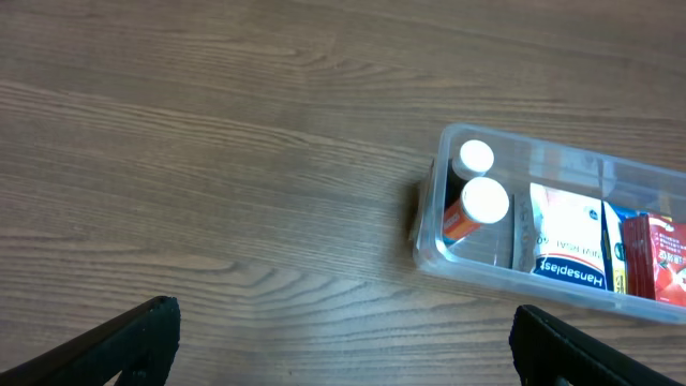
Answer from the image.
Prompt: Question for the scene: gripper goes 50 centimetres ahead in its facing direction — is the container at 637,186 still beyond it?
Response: no

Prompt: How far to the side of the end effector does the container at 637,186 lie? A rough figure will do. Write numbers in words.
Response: right: thirty centimetres

